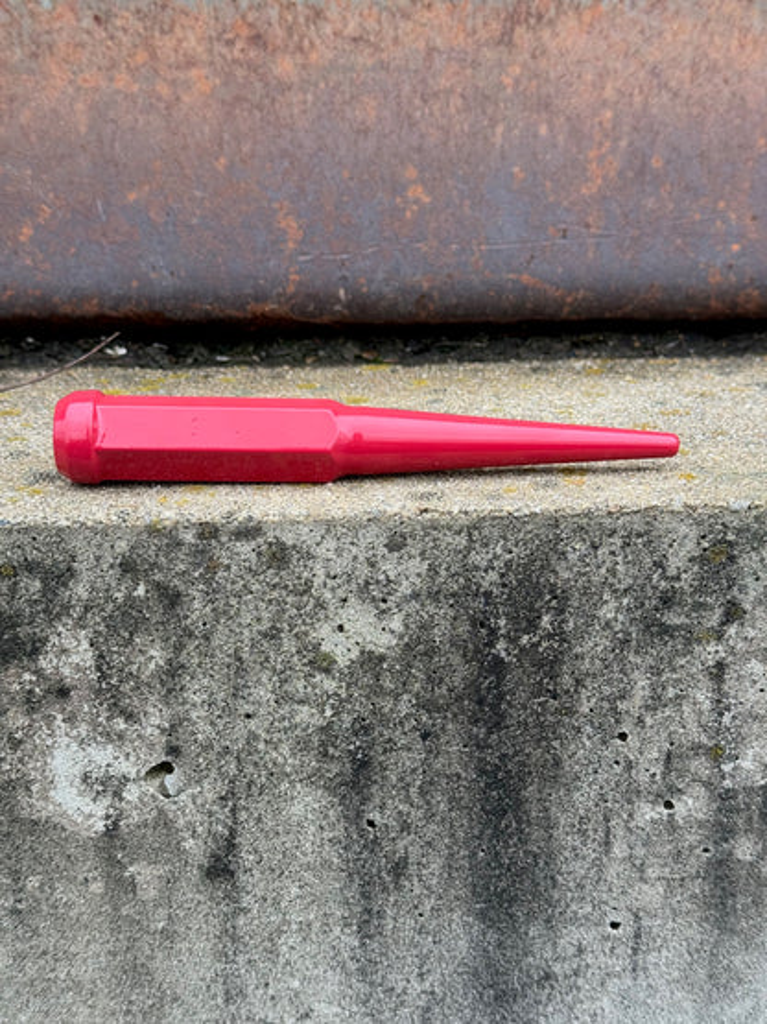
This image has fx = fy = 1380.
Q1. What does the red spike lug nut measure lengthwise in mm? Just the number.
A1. 113

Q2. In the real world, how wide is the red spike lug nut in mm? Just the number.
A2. 14

